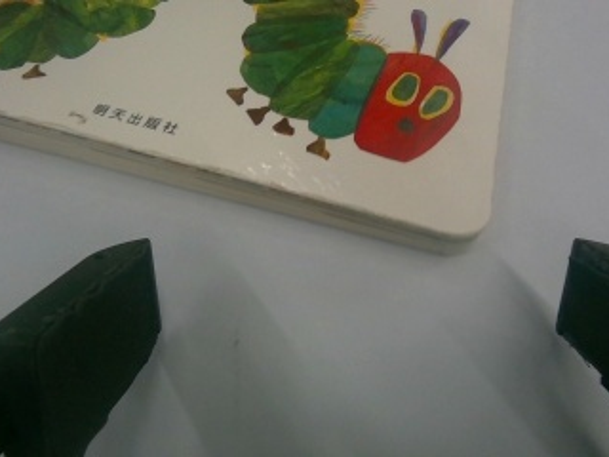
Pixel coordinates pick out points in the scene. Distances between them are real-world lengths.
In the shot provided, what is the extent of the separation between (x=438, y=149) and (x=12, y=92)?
0.122 m

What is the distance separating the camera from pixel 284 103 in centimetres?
11.7

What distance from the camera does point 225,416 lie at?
92 millimetres

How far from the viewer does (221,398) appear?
94mm

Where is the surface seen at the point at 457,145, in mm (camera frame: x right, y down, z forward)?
(41, -22, 109)

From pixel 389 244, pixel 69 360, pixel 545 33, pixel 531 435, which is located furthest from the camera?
pixel 545 33

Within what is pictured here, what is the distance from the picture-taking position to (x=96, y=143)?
0.116m

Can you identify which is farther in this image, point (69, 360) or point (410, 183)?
point (410, 183)

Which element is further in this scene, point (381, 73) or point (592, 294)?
point (381, 73)

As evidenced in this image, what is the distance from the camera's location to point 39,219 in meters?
0.119

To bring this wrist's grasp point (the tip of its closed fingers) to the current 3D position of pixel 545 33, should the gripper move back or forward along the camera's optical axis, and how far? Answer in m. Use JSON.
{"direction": "forward", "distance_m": 0.038}

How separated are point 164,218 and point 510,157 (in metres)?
0.104

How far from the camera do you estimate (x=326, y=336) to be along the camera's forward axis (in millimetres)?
100

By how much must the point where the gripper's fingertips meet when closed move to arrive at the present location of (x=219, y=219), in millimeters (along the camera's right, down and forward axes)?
(-37, -9, 5)

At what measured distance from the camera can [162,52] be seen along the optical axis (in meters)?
0.128

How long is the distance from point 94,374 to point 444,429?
0.071 m

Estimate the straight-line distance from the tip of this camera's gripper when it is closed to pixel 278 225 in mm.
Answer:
22

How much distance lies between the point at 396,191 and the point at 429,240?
1.5 cm

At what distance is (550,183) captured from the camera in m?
0.118

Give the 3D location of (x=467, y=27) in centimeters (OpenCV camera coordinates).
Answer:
(5.3, -6.5, 13.1)

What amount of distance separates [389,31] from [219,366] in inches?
4.35

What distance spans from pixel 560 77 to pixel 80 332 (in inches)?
6.24

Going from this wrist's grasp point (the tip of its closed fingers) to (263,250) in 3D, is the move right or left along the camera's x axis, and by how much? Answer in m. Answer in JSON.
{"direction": "left", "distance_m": 0.024}

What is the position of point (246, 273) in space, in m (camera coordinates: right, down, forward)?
(-0.015, 0.012, 0.108)

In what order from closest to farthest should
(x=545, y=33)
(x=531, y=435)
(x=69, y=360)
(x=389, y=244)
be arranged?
(x=69, y=360)
(x=531, y=435)
(x=389, y=244)
(x=545, y=33)

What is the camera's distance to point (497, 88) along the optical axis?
119 mm

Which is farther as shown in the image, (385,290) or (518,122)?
(518,122)
